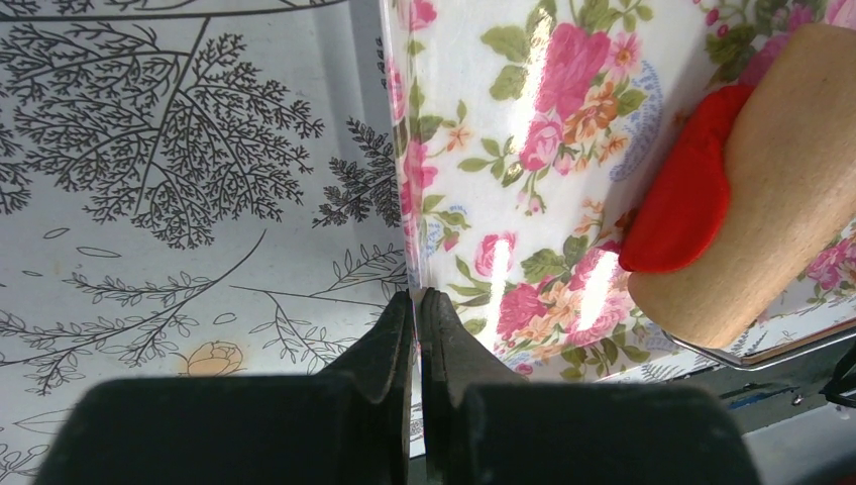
- Should the TCP slide left or right to align with the wooden roller at [782, 172]?
- right
- What's the remaining forward stroke to the wooden roller at [782, 172] (m)?
- 0.010 metres
